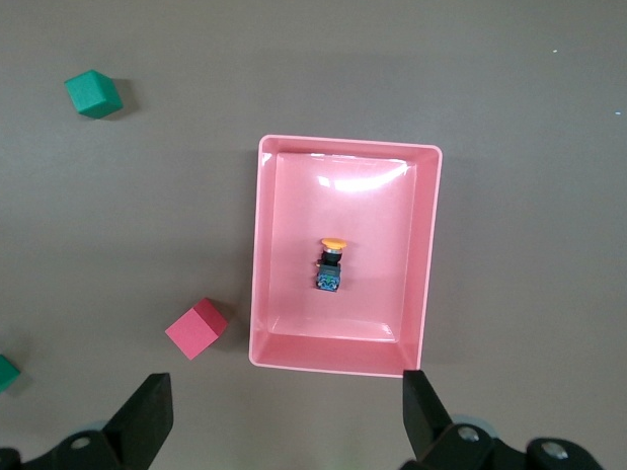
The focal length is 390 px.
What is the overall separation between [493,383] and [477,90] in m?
0.469

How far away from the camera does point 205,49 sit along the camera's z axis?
59.9cm

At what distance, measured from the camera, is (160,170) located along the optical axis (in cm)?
62.6

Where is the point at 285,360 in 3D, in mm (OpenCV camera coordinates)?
(-42, 183, 572)

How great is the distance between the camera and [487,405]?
648 mm

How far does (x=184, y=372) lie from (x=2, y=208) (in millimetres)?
409

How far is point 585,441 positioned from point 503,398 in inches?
6.15

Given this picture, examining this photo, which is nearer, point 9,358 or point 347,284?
point 347,284

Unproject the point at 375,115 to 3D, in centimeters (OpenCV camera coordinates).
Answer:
(9.4, -18.2, 60.0)

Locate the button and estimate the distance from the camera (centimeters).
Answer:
(331, 265), 59.9 centimeters

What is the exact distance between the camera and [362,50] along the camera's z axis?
0.588m

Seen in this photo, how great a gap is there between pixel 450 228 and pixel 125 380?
605mm

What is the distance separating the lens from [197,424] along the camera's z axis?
0.679 m

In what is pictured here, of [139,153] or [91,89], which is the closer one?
[91,89]

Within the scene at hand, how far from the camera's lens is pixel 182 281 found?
2.123 feet

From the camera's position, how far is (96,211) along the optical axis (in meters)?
0.639

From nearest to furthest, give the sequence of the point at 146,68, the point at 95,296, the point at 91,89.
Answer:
the point at 91,89, the point at 146,68, the point at 95,296

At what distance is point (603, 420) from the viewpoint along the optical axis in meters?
0.642
